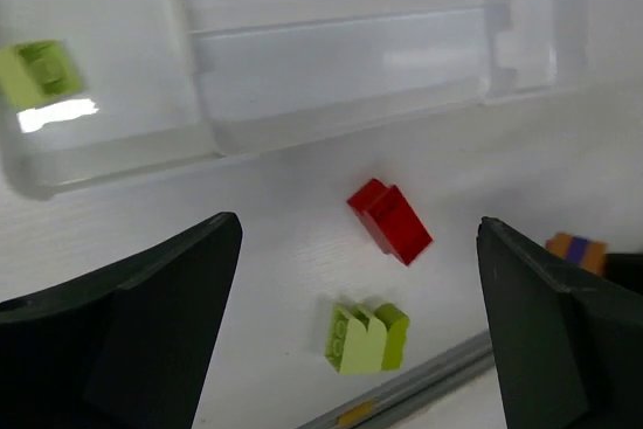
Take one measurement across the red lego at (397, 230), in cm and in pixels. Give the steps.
Actual size ≈ 7.2 cm
Edge pixels: (365, 185), (417, 257)
Size in pixels = √((417 − 365)² + (257 − 185)²) = 89 px
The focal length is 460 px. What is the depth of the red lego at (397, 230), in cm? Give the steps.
Depth = focal length × actual size ÷ size in pixels = 460 × 7.2 ÷ 89 = 37.2 cm
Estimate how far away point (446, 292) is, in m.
0.444
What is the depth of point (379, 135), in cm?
38.4
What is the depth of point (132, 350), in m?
0.085
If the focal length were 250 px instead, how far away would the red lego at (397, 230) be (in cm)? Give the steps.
Depth = focal length × actual size ÷ size in pixels = 250 × 7.2 ÷ 89 = 20.2 cm
